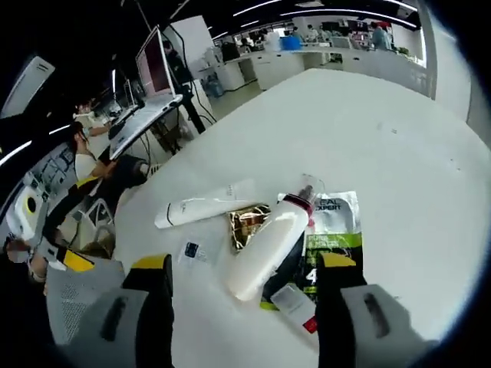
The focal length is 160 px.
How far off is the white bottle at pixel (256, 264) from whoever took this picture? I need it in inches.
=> It's 6 in away.
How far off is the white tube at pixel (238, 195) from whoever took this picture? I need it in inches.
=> It's 10 in away.
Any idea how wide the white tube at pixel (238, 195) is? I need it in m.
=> roughly 0.03 m
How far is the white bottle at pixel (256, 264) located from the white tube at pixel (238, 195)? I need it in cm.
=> 12 cm
